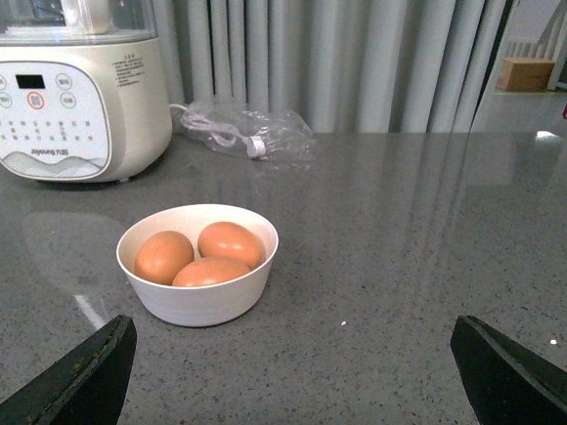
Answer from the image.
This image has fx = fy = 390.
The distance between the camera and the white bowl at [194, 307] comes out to 24.8 cm.
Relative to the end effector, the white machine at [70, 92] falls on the left.
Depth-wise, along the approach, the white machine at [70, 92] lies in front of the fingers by 34.9 cm.
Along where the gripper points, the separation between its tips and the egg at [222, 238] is 18.2 cm.
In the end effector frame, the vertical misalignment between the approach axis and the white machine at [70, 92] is 0.1 cm up.
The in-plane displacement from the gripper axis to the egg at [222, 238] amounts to 3.3 cm to the left and 7.9 cm down.
